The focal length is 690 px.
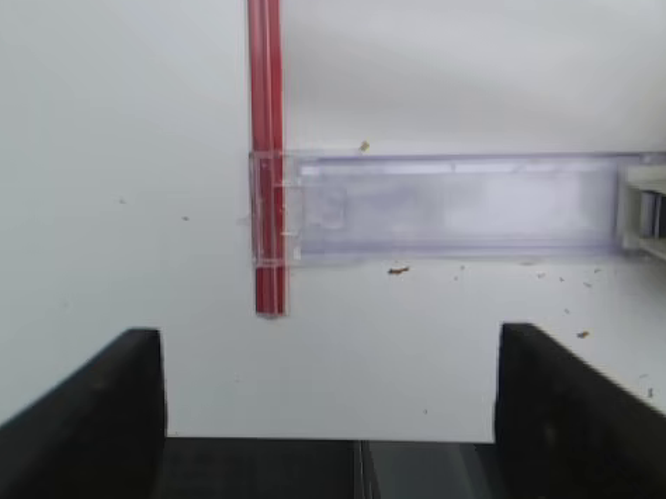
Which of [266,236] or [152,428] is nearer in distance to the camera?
[152,428]

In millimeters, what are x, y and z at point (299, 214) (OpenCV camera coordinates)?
(-11, -12, 234)

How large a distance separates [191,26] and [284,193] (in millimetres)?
62

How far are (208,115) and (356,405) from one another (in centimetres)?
11.5

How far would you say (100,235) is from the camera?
0.238 metres

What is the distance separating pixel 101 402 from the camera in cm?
9.2

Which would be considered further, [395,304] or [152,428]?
[395,304]

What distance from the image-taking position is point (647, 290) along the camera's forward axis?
239 mm

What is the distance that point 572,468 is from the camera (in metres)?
0.091

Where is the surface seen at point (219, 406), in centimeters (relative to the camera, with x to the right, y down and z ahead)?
(-4.1, 5.7, 25.4)

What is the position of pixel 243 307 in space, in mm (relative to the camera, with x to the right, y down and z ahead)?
(-31, 20, 243)

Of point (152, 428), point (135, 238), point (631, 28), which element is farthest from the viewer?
point (135, 238)

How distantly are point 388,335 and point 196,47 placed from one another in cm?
11.8

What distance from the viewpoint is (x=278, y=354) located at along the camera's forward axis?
0.813 ft

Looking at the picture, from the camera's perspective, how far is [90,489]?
8.9 centimetres

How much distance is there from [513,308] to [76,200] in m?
0.155

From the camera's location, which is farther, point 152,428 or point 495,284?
point 495,284

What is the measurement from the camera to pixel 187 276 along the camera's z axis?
0.791 ft

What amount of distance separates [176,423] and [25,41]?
0.142m

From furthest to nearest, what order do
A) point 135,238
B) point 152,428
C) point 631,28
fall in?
1. point 135,238
2. point 631,28
3. point 152,428

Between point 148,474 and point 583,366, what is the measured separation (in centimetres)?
6.9

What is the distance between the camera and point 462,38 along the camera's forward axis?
0.718 ft

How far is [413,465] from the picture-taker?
0.287 metres
